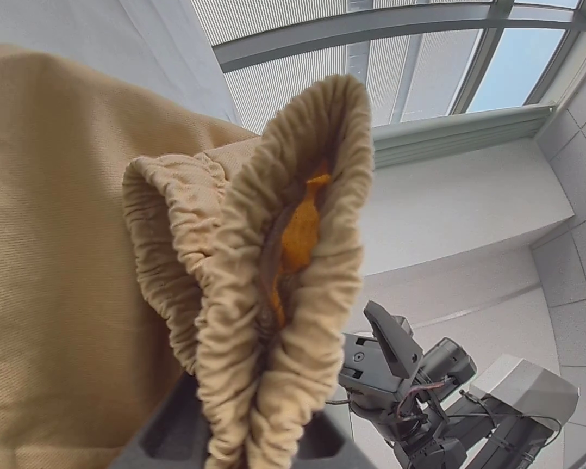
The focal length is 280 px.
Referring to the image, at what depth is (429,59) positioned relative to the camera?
4.666 feet

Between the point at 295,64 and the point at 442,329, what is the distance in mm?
2510

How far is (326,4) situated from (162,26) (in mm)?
990

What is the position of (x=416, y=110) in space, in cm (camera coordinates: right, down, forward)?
(88.6, -83.2, 182.9)

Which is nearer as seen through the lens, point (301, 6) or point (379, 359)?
point (379, 359)

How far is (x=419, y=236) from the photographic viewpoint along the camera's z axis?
6.575 feet

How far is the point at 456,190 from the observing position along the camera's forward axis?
209.0 cm

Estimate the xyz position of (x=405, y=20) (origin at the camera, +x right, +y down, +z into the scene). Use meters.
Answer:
(0.600, -1.009, 1.136)

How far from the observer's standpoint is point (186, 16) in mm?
674

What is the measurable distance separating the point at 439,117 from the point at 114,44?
80.90 inches

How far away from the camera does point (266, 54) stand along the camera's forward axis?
1159mm

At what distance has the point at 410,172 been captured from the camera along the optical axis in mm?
2154

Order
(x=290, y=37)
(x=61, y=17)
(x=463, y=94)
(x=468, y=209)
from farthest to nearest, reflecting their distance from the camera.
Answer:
(x=468, y=209) → (x=463, y=94) → (x=290, y=37) → (x=61, y=17)

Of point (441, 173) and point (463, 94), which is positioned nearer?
point (463, 94)

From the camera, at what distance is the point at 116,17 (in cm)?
27.3

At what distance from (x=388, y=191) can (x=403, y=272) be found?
2.012 feet

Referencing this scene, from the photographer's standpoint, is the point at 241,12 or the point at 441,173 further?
the point at 441,173

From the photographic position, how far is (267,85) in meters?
1.363

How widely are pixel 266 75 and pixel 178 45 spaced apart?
33.28 inches

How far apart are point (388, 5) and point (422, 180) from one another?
1.308 m

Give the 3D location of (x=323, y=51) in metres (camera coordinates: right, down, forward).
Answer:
(0.182, -0.895, 1.250)

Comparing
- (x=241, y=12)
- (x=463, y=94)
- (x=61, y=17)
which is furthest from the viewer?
(x=463, y=94)

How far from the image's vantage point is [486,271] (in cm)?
256.3
